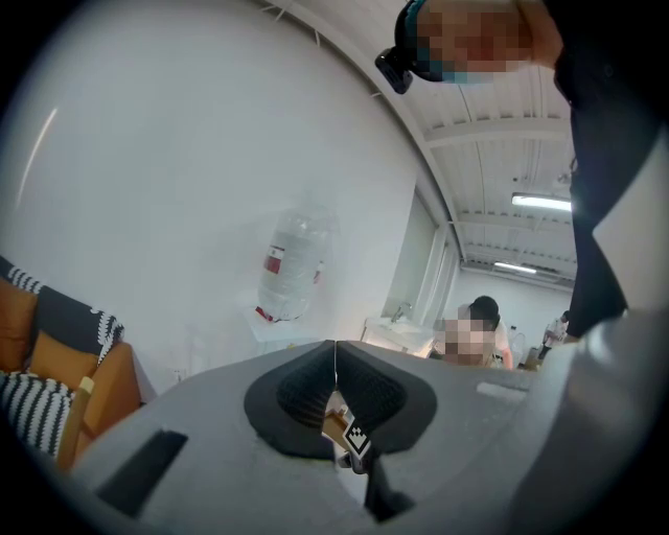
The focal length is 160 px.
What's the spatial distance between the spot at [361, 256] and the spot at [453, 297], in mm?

Roughly 5193 millimetres.

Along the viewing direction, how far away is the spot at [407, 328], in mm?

I'd estimate 1578 millimetres.

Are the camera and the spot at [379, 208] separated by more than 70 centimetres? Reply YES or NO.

YES

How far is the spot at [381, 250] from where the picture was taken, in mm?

Its depth is about 1333 millimetres.

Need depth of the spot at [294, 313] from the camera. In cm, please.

Roughly 65.5 centimetres.

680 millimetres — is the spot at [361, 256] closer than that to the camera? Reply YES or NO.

NO

